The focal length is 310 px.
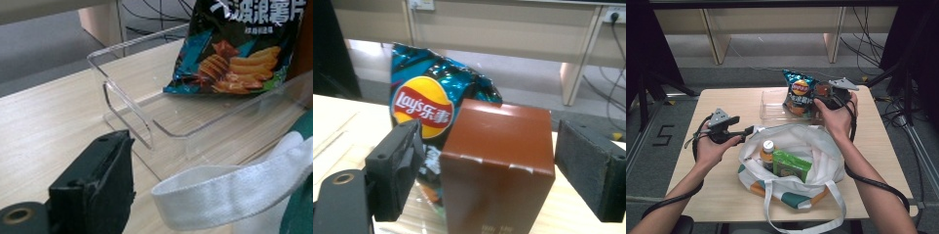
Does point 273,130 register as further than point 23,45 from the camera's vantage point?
No

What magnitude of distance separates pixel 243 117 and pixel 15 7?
1397mm

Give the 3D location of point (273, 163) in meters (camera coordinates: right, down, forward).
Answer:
(0.057, 0.023, 0.141)

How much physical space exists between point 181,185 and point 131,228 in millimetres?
66

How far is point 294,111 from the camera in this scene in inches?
13.10

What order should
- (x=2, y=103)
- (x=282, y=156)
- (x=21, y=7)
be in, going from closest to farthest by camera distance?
(x=282, y=156)
(x=2, y=103)
(x=21, y=7)

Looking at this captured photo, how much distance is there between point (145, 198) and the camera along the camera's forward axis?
26.7 centimetres

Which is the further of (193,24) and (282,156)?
(193,24)

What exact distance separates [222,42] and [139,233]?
0.198m

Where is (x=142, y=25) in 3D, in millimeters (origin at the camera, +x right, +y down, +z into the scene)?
(-84, -609, 2096)

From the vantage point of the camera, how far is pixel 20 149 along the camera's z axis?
32.8 centimetres

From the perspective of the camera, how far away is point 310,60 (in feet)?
1.038

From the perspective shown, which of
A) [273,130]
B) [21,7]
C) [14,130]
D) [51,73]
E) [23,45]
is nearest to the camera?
[273,130]

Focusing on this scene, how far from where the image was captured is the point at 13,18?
55.62 inches

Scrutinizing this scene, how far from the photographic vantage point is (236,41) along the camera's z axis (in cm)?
30.1

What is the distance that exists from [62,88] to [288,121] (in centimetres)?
28.1

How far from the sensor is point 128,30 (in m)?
2.044

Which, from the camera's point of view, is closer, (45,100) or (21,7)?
(45,100)

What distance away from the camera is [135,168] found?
295mm

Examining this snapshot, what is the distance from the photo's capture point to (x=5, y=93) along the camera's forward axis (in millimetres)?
1578

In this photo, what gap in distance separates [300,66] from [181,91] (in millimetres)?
142

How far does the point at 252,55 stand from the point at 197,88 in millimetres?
77

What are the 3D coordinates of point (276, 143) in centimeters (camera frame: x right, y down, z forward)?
(12.6, 2.8, 30.7)
